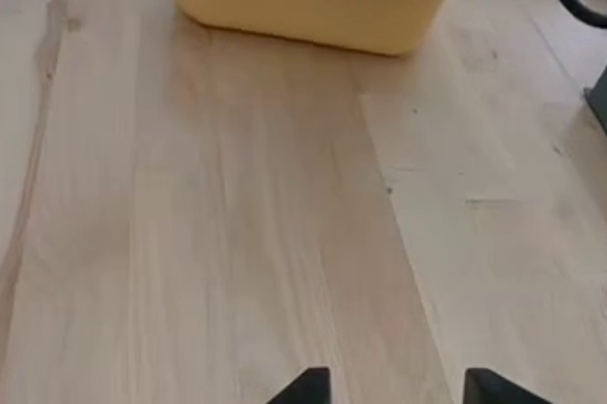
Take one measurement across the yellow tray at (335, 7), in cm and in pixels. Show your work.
Real size ≈ 17.1 cm
Opposite edges: (181, 7), (438, 7)
Size in the image = 438 - 181 = 257 px
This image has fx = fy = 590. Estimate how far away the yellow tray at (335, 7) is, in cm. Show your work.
Distance from the camera = focal length × real size / size in the image = 590 × 17.1 / 257 = 39.3 cm
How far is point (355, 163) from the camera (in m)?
0.346
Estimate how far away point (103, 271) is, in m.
0.265
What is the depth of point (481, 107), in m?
0.409
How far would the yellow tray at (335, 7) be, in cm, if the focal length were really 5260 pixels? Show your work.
Distance from the camera = focal length × real size / size in the image = 5260 × 17.1 / 257 = 350.0 cm
